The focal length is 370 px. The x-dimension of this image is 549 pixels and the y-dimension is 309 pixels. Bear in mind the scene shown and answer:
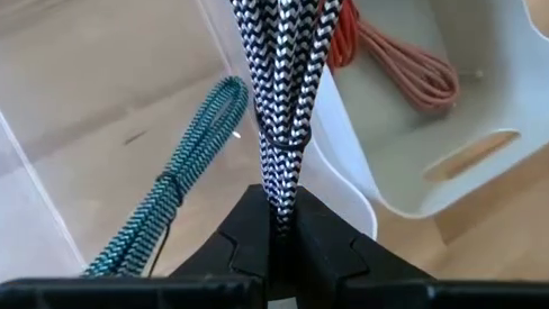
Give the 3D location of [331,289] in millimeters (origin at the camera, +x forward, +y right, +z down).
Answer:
(63, 9, 23)

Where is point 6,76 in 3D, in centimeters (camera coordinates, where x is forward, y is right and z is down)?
(16.7, -13.2, -3.8)

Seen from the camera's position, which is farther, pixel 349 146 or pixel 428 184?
pixel 428 184

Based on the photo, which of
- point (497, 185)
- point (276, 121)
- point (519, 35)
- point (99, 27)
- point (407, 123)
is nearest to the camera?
point (276, 121)

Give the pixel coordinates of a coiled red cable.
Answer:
(401, 53)

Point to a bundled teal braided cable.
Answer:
[174,179]

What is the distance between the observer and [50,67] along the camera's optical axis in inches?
6.81

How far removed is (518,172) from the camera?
29.3cm

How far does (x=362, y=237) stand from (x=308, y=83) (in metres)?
0.03

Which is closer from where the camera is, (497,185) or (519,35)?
(519,35)

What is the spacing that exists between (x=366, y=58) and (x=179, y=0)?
0.12m

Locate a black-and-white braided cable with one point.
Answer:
[275,64]

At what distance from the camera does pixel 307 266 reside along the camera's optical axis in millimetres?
76

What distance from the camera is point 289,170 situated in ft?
0.27

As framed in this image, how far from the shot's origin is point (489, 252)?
0.29 meters

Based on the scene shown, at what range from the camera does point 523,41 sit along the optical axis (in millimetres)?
209

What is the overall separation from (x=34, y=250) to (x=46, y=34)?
0.363ft

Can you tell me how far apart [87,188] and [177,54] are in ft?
0.28

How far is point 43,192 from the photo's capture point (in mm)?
178

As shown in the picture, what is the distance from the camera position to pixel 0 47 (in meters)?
0.16
